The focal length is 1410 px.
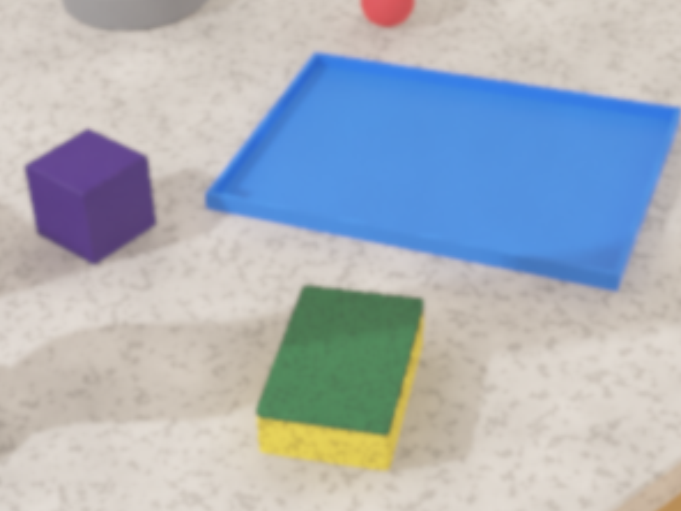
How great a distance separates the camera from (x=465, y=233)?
891mm

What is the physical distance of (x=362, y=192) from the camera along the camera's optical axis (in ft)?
3.053

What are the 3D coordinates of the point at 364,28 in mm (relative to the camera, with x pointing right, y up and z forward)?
(18, 176, 1114)

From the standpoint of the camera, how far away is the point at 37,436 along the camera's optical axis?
2.483 feet

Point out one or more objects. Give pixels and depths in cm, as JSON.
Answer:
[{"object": "sponge", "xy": [341, 378], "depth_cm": 74.2}, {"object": "cube", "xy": [90, 194], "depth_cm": 84.9}, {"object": "tray", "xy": [456, 166], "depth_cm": 95.1}]

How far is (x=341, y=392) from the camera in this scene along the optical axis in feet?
2.407

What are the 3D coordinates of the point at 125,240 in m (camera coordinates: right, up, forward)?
(-0.136, 0.010, 0.891)

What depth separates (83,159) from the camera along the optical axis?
0.874m

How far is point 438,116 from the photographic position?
3.289ft

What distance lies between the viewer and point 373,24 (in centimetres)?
110.7

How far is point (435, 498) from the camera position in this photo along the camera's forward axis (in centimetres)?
71.7
